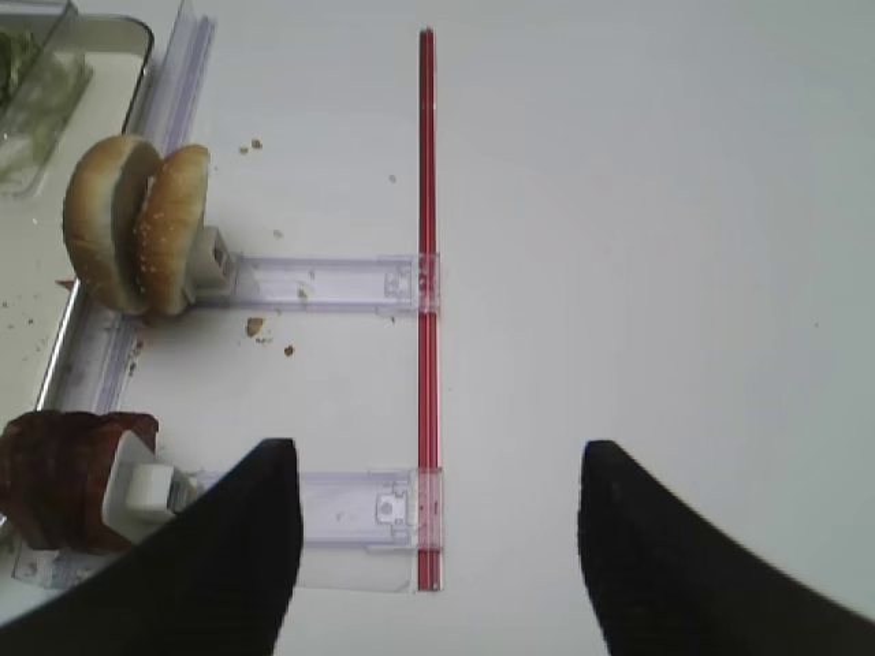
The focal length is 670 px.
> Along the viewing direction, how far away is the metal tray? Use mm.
about 363 millimeters
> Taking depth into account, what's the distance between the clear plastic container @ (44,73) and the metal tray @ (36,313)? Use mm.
about 165 millimeters
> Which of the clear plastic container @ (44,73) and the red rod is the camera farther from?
the clear plastic container
